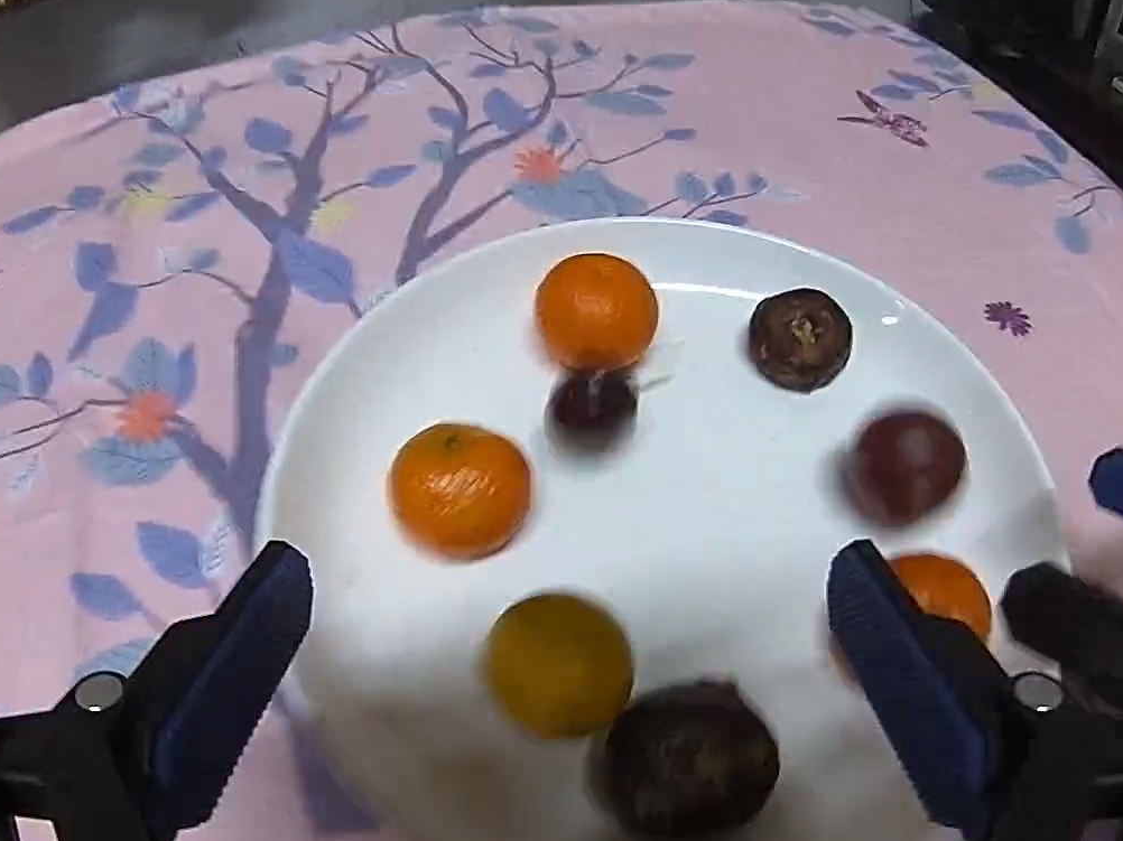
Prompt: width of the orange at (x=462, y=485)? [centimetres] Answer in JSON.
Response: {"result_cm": 4.1}

